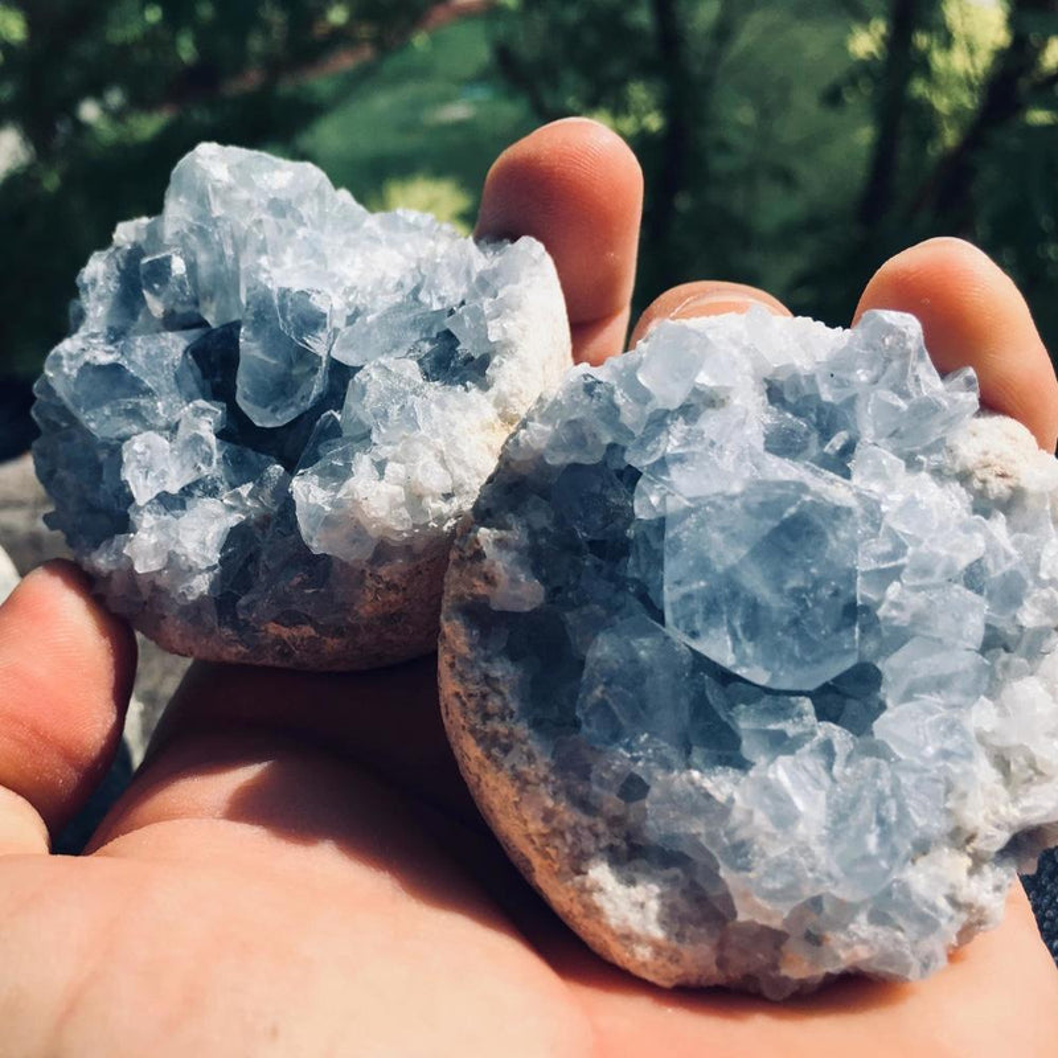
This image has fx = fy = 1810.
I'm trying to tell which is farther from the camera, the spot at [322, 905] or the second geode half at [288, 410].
second geode half at [288, 410]
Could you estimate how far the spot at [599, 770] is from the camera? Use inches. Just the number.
7.3
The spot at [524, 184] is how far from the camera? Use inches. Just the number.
9.4
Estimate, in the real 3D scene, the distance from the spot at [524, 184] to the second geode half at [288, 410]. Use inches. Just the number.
2.0
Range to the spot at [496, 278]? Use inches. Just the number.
8.4
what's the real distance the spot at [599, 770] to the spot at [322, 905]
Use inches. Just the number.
1.2
